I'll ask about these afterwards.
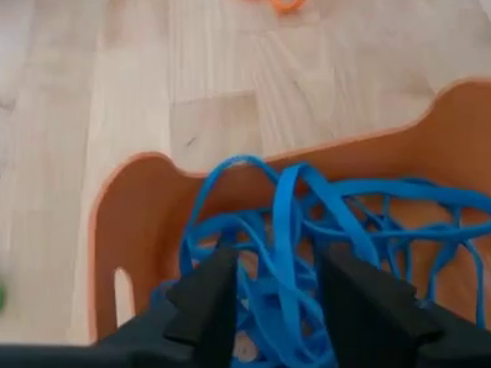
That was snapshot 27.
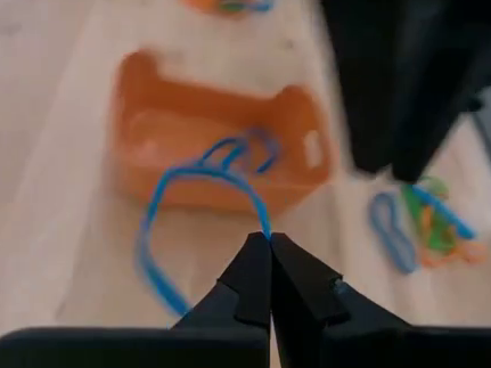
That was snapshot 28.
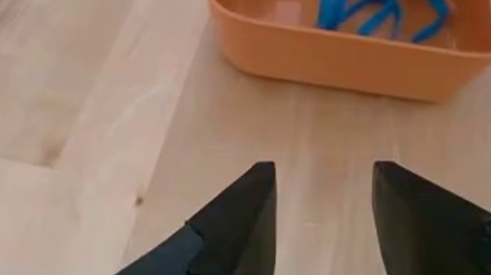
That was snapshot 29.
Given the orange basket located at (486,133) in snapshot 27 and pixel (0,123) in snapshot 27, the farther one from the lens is pixel (0,123) in snapshot 27.
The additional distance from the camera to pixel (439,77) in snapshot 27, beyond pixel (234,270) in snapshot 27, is one hundred twenty-eight millimetres.
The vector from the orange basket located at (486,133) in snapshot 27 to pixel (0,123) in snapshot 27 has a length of two hundred forty-six millimetres.
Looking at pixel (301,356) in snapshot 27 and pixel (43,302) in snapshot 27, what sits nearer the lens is pixel (301,356) in snapshot 27.
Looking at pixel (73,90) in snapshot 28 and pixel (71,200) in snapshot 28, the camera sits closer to pixel (71,200) in snapshot 28.
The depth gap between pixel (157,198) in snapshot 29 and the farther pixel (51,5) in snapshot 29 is forty-nine millimetres.
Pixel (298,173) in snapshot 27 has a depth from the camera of one hundred fifty-four millimetres.
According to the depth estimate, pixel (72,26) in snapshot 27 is two hundred sixty-six millimetres from the camera.
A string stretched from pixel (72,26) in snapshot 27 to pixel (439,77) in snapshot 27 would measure two hundred twenty-nine millimetres.
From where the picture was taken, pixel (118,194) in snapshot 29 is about two hundred thirty-eight millimetres away.
